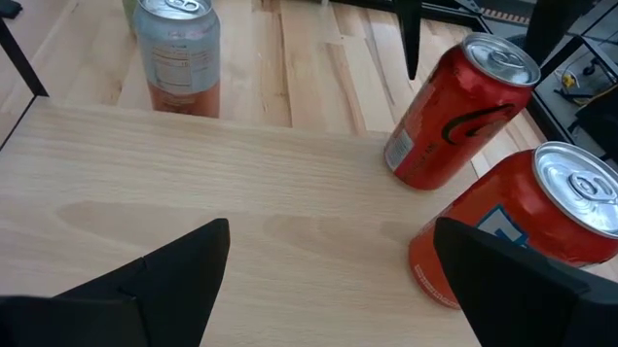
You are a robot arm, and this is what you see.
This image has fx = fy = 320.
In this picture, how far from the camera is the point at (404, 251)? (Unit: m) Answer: ~0.259 m
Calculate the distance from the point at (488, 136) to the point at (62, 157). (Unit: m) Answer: ~0.324 m
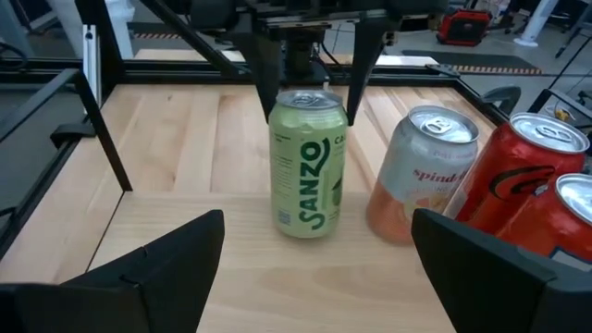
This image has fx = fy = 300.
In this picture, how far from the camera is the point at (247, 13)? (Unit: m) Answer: ~0.217 m
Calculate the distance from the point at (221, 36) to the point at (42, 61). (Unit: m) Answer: ~0.585 m
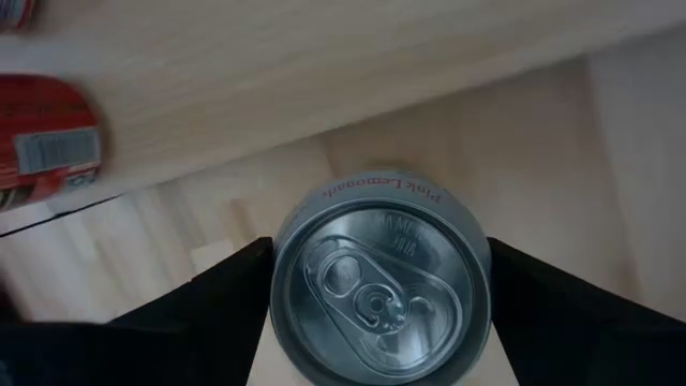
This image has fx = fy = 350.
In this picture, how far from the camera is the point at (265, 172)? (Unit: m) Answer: ~0.213 m
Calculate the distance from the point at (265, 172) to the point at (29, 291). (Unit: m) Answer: ~0.295 m
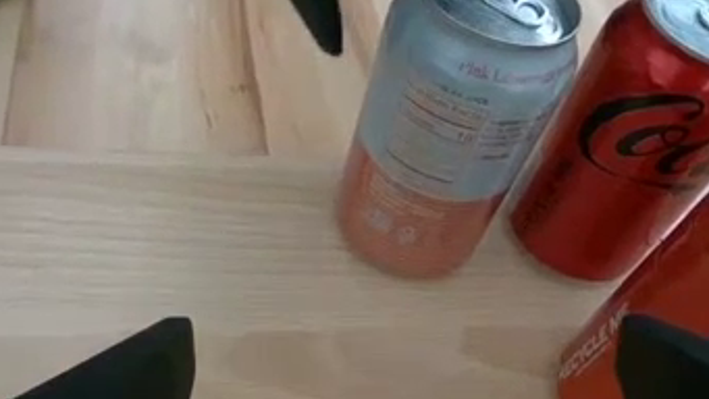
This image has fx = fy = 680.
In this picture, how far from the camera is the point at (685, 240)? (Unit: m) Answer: ~0.197 m
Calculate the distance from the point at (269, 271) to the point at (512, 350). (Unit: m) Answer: ~0.110 m
